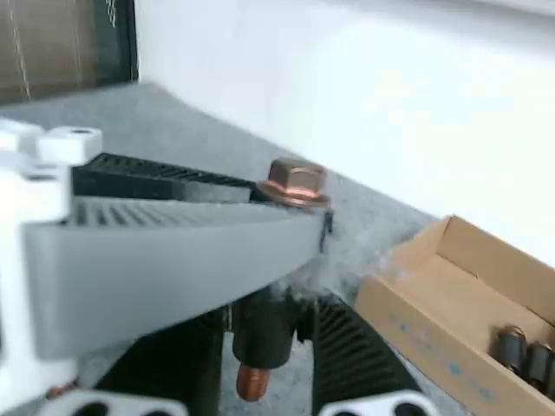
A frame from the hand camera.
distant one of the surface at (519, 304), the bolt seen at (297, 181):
The surface at (519, 304)
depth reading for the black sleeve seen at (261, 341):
113mm
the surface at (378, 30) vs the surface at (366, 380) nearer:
The surface at (366, 380)
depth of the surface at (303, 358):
298mm
